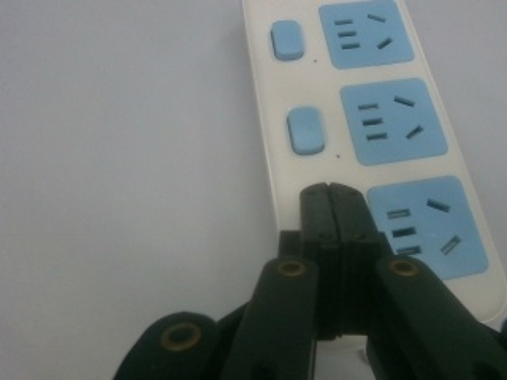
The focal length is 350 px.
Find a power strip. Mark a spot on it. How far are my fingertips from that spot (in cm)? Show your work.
Where the fingertips would meet: at (324, 216), depth: about 11.2 cm
Power strip: at (357, 130), depth: about 12.8 cm
Forward = object depth - fingertip depth = 12.8 - 11.2 = 1.6 cm
Right of the fingertips: about 1.4 cm
Down from the fingertips: about -3.1 cm
Straight-line distance = sqrt(forward^2 + right^2 + down^2) = sqrt(1.6^2 + 1.4^2 + (-3.1)^2) = 3.8 cm
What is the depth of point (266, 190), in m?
0.15
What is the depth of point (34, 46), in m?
0.17
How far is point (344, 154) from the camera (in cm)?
12.4
